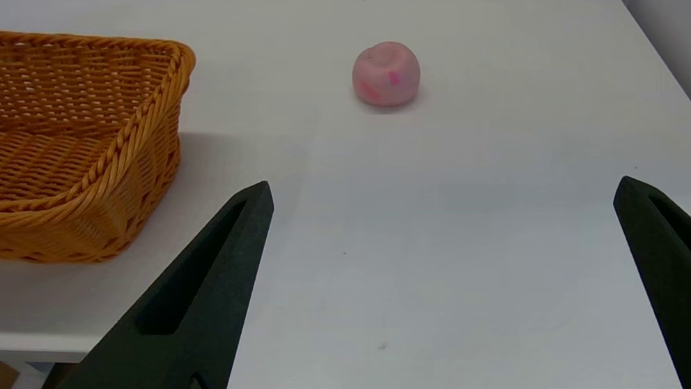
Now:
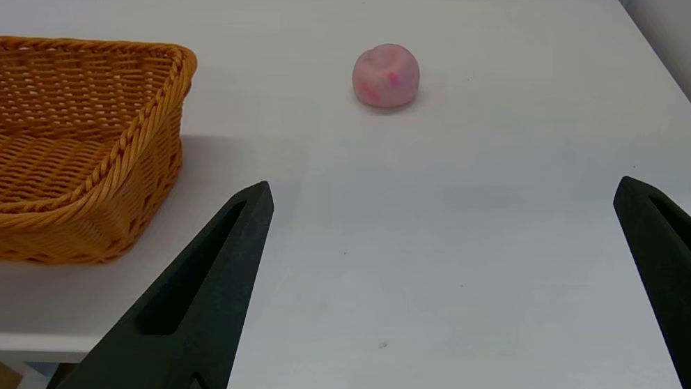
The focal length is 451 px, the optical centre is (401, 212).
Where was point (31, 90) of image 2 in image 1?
[28, 86]
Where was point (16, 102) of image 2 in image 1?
[12, 99]
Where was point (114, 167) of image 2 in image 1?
[111, 165]
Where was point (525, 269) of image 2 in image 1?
[525, 270]
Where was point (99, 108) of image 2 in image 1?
[97, 105]
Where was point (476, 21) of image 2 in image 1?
[477, 20]
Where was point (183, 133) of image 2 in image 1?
[181, 130]
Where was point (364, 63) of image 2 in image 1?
[364, 61]
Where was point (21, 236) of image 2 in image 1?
[16, 235]
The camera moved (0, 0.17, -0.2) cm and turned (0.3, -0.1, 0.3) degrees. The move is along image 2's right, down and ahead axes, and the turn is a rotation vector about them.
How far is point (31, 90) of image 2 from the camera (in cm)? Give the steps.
Same point in image 1: (28, 86)
Lens distortion: small
Without the rotation = (28, 86) rotated by (-0.3, 0.1, -0.3) degrees = (29, 91)
Disparity in x = 29 − 31 = -2 px, too small to triangulate
Depth ≈ 36.0 cm
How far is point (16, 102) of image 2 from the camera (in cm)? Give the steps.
Same point in image 1: (12, 99)
Lens distortion: small
Without the rotation = (12, 99) rotated by (-0.3, 0.1, -0.3) degrees = (13, 104)
Disparity in x = 13 − 16 = -3 px, too small to triangulate
Depth ≈ 36.6 cm
